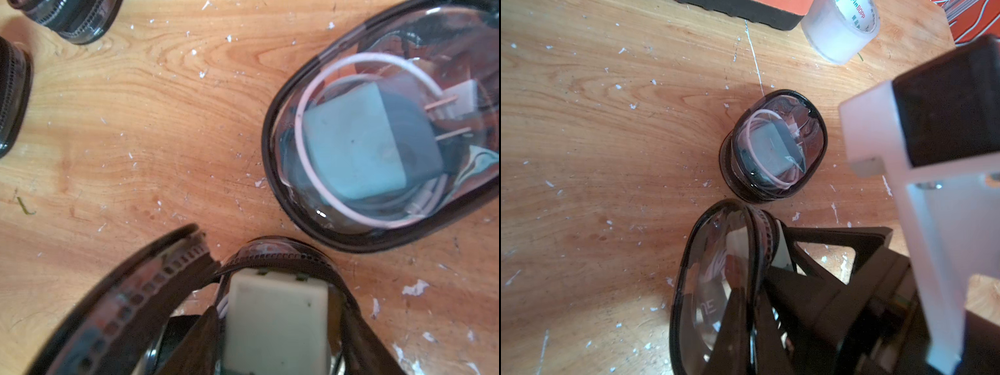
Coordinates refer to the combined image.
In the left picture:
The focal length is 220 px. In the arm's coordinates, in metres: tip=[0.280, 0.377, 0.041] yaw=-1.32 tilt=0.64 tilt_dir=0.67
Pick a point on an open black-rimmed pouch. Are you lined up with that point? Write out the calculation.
Open black-rimmed pouch: at (144, 299)
Going straight down, the gripper lands at: (282, 317)
Offset right in the picture ≈ -0.027 m
Offset up in the picture ≈ 0.018 m
Picture right, in the arm's axes = (cos(yaw), sin(yaw)) = (cos(-1.32), sin(-1.32)) = (0.248, -0.969)
Picture up, in the arm's axes = (-sin(yaw), cos(yaw)) = (0.969, 0.248)
Move = offset right × picture right + offset up × picture up = -0.027 × (0.248, -0.969) + 0.018 × (0.969, 0.248) = (0.011, 0.031) m
New position = tip + move = (0.280, 0.377) + (0.011, 0.031) = (0.291, 0.408) m
Length of the move = √(0.011² + 0.031²) = 0.033 m
Lined up (within 0.02 m)? 0.033 ≥ 0.02, so no
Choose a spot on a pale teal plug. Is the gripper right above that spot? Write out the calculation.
Pale teal plug: at (276, 324)
Going straight down, the gripper lands at: (282, 317)
Offset right in the picture ≈ 0.002 m
Offset up in the picture ≈ 0.004 m
Picture right, in the arm's axes = (cos(yaw), sin(yaw)) = (cos(-1.32), sin(-1.32)) = (0.248, -0.969)
Picture up, in the arm's axes = (-sin(yaw), cos(yaw)) = (0.969, 0.248)
Move = offset right × picture right + offset up × picture up = 0.002 × (0.248, -0.969) + 0.004 × (0.969, 0.248) = (0.004, -0.001) m
New position = tip + move = (0.280, 0.377) + (0.004, -0.001) = (0.284, 0.376) m
Length of the move = √(0.004² + (-0.001)²) = 0.004 m
Lined up (within 0.02 m)? 0.004 < 0.02, so yes
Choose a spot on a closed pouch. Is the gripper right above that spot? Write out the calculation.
Closed pouch: at (416, 119)
Going straight down, the gripper lands at: (282, 317)
Offset right in the picture ≈ 0.053 m
Offset up in the picture ≈ 0.073 m
Picture right, in the arm's axes = (cos(yaw), sin(yaw)) = (cos(-1.32), sin(-1.32)) = (0.248, -0.969)
Picture up, in the arm's axes = (-sin(yaw), cos(yaw)) = (0.969, 0.248)
Move = offset right × picture right + offset up × picture up = 0.053 × (0.248, -0.969) + 0.073 × (0.969, 0.248) = (0.084, -0.033) m
New position = tip + move = (0.280, 0.377) + (0.084, -0.033) = (0.364, 0.344) m
Length of the move = √(0.084² + (-0.033)²) = 0.090 m
Lined up (within 0.02 m)? 0.090 ≥ 0.02, so no
